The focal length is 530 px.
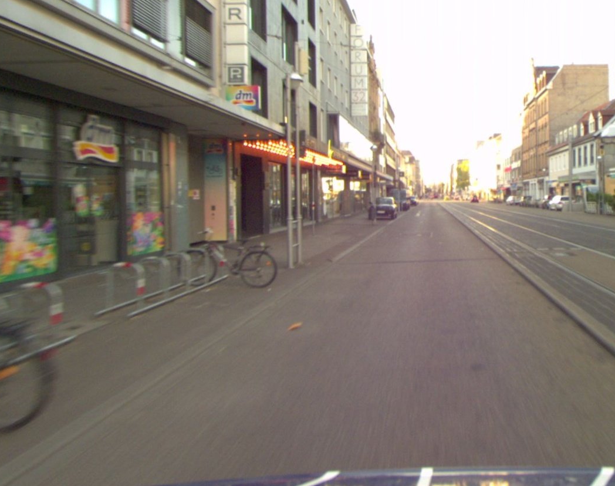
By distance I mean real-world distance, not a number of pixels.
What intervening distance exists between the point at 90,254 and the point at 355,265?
563 cm

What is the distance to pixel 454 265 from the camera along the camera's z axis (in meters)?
12.4

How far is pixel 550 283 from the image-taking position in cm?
872

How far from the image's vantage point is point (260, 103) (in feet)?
57.0

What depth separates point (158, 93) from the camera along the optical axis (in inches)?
406

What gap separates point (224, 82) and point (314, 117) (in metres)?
12.9

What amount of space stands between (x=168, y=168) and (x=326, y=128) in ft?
67.1

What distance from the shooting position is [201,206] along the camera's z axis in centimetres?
1826

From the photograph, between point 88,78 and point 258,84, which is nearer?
point 88,78

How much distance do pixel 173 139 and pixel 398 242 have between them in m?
8.30

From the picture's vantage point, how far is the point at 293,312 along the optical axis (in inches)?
327

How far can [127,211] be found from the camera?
12.6m

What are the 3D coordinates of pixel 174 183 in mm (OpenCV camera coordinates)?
(-3174, -1559, 14697)

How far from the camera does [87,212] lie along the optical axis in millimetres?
11598

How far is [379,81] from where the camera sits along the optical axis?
6373 cm

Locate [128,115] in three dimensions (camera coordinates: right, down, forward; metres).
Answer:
(-3.60, -2.73, 12.32)

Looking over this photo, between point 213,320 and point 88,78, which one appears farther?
point 88,78

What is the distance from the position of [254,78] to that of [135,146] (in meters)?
8.38

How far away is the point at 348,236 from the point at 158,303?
1366 centimetres

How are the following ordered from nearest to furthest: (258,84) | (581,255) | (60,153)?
(60,153), (581,255), (258,84)

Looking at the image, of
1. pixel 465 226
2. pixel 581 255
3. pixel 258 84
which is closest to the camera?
pixel 581 255

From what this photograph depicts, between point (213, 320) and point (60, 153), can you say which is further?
point (60, 153)

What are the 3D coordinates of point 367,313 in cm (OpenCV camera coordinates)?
(93, 101, 783)
